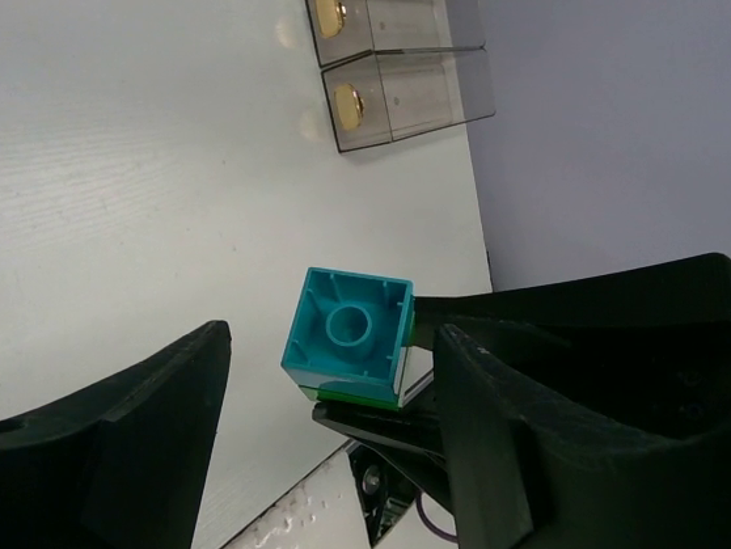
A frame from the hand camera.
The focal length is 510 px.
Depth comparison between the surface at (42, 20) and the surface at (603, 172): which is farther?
The surface at (603, 172) is more distant.
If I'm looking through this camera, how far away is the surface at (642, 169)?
Roughly 619 mm from the viewpoint.
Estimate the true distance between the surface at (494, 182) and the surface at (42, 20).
Close to 578 mm.
